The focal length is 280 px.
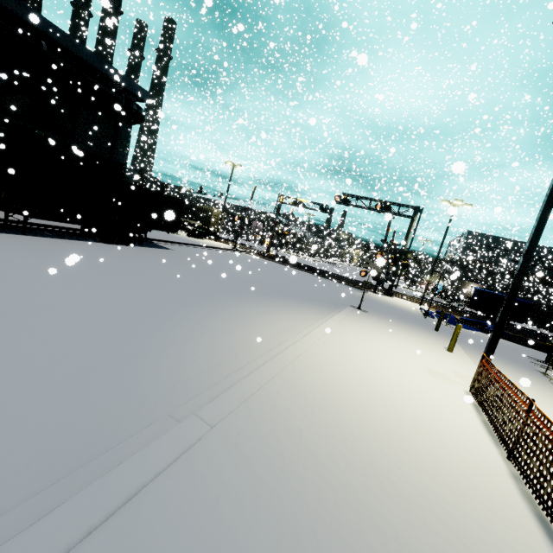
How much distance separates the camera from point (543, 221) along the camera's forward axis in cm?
689

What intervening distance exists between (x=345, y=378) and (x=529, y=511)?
124 inches

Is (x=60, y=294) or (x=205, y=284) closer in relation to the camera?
(x=60, y=294)

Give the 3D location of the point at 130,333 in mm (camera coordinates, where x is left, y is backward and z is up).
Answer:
(3139, -5961, -1239)

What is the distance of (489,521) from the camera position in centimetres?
326

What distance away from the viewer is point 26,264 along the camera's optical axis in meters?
8.48

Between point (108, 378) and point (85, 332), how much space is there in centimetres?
172

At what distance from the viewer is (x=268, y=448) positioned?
344cm

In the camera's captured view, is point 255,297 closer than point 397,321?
Yes

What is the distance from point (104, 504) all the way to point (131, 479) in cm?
28

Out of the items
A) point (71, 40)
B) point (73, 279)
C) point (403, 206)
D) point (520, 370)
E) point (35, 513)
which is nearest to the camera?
point (35, 513)

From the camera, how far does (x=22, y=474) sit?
104 inches

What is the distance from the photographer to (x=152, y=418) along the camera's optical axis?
148 inches

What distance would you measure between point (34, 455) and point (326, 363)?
5.26m

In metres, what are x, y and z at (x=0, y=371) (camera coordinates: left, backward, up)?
(3.87, -3.88, -1.34)

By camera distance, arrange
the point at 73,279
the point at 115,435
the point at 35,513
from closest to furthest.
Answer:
the point at 35,513 → the point at 115,435 → the point at 73,279

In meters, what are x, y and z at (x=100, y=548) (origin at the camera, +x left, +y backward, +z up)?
(1.30, -2.04, -2.01)

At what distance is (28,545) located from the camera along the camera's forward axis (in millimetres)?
1921

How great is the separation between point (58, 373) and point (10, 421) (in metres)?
1.02

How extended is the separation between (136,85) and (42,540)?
25694 millimetres

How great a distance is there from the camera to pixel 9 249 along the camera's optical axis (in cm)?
955

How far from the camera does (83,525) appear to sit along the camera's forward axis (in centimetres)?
212

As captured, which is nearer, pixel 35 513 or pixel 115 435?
pixel 35 513
